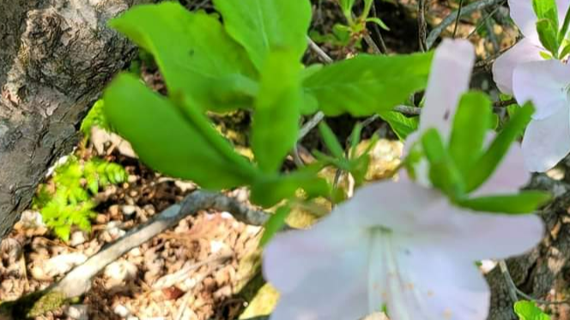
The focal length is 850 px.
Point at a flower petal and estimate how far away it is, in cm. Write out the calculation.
Location: (432, 296)
Edges: (371, 269), (486, 318)
Span in the image = √((486 - 371)² + (318 - 269)²) = 125 px
Actual span ≈ 3.2 cm
Depth = focal length · actual span / span in the image = 850 · 3.2 / 125 = 21.8 cm
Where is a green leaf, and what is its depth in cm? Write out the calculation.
Location: (174, 137)
Edges: (106, 91), (245, 184)
Span in the image = √((245 - 106)² + (184 - 91)²) = 167 px
Actual span ≈ 3.6 cm
Depth = focal length · actual span / span in the image = 850 · 3.6 / 167 = 18.3 cm
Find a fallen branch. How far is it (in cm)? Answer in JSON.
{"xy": [105, 260], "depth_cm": 89.2}
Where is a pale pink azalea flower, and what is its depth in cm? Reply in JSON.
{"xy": [394, 255], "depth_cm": 21.6}
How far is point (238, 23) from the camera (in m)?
0.217
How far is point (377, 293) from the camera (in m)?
0.220
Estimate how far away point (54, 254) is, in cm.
95.1
